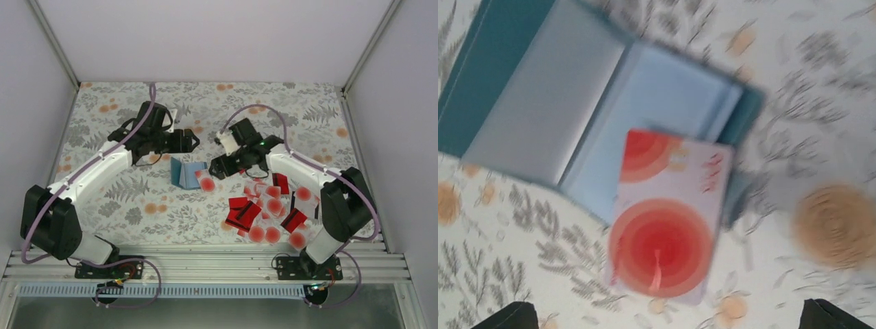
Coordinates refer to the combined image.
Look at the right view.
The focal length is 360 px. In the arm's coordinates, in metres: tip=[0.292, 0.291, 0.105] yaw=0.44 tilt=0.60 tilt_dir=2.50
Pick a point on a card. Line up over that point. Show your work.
Card: at (669, 214)
Where the gripper would land: (732, 271)
Error right in the image: about -0.029 m
Error up in the image: about 0.030 m
Image right, in the arm's axes = (cos(yaw), sin(yaw)) = (cos(0.44), sin(0.44)) = (0.905, 0.426)
Image up, in the arm's axes = (-sin(yaw), cos(yaw)) = (-0.426, 0.905)
Move = error right * image right + error up * image up = -0.029 * (0.905, 0.426) + 0.030 * (-0.426, 0.905) = (-0.039, 0.015) m
Target = tip + move = (0.292, 0.291) + (-0.039, 0.015) = (0.253, 0.306) m
Distance to move = sqrt((-0.039)^2 + 0.015^2) = 0.042 m
Lined up already (within 0.02 m)? 0.042 >= 0.02, so no
